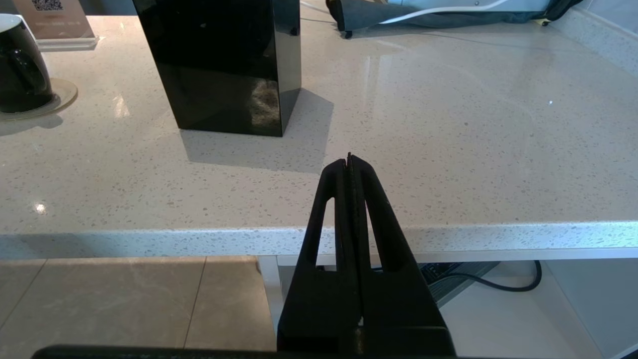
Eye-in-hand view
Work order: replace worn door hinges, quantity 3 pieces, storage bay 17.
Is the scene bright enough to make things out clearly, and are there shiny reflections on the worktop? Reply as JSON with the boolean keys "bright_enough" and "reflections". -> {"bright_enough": true, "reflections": true}
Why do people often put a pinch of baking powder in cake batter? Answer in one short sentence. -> It releases gas that helps the cake rise.
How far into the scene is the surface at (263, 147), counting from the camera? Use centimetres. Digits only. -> 37
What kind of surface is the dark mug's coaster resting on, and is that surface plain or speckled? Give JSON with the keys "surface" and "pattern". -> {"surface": "countertop", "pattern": "speckled"}
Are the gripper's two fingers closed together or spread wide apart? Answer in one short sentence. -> The two fingers are closed together.
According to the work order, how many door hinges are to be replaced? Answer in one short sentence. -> The work order calls for 3 door hinges.
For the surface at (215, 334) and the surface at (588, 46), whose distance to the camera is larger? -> surface at (215, 334)
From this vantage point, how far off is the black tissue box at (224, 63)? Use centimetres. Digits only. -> 32
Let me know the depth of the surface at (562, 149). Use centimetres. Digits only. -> 37
